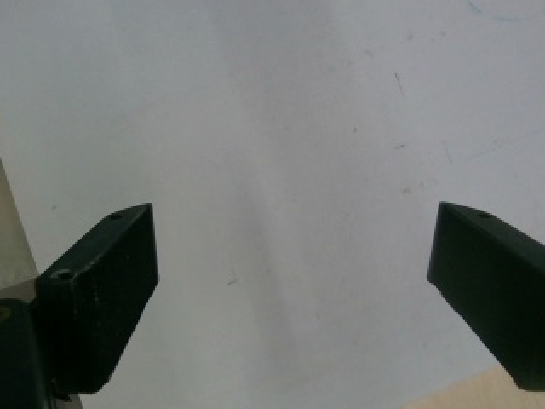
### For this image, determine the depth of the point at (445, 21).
23.8cm

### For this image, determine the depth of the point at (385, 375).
21.8cm

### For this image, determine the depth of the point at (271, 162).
21.9cm

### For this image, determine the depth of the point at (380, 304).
22.1cm

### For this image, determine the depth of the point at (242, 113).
21.9cm

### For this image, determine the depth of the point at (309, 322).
21.5cm

